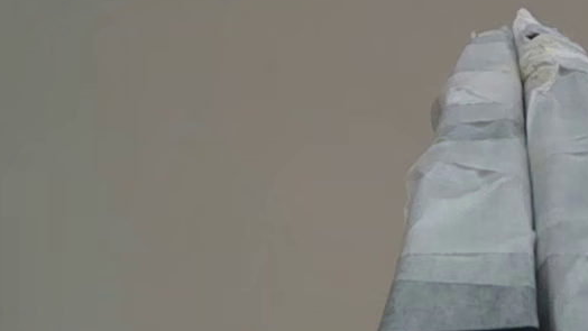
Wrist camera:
range to point x=297, y=291 ... 213 mm
pixel of the beige counter ... x=76, y=103
point x=1, y=20 depth (from camera) ... 293 mm
